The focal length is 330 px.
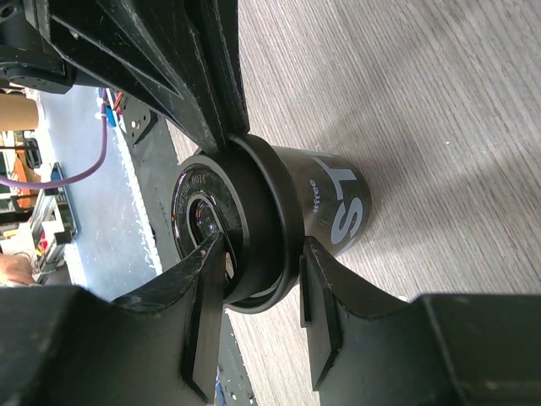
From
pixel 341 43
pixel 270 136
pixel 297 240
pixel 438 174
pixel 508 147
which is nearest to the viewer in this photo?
pixel 297 240

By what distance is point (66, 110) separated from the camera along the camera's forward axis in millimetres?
620

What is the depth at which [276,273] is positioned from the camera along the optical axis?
0.462ft

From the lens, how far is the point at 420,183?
18.7 cm

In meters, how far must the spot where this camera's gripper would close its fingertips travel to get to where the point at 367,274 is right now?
0.100

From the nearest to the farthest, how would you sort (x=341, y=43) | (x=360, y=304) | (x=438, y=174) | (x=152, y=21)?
(x=360, y=304) → (x=152, y=21) → (x=438, y=174) → (x=341, y=43)

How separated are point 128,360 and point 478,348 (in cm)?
4.7

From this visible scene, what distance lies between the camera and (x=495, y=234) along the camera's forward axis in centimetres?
16.4

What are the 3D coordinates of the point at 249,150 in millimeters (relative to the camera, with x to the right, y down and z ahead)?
(-9, -21, 135)

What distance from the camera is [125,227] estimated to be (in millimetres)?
486

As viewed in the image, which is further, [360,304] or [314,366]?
[314,366]

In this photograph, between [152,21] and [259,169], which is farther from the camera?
[259,169]

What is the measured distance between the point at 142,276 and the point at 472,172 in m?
0.430

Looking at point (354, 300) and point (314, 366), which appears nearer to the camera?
point (354, 300)

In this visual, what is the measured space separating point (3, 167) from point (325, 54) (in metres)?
3.844

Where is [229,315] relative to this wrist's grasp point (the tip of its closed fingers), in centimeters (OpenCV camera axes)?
(-4.0, 9.6, 18.6)

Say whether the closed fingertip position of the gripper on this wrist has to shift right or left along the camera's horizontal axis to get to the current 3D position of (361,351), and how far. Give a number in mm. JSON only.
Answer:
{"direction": "right", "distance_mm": 18}

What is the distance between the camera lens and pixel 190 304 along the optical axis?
0.255 feet

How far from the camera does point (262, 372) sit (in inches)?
12.17

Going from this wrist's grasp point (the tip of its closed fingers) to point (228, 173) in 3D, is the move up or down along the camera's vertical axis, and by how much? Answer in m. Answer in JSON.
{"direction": "up", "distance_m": 0.029}

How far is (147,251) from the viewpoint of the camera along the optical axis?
0.445 m

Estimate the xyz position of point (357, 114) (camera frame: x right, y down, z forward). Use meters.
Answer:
(0.054, -0.055, 0.208)

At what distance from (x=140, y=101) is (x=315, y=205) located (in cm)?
9.0

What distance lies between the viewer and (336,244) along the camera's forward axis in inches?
7.18

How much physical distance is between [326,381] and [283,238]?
5.8 centimetres

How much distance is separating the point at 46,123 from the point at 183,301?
32.88 inches

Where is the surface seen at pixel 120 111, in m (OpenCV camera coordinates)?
(-0.202, -0.122, 0.439)
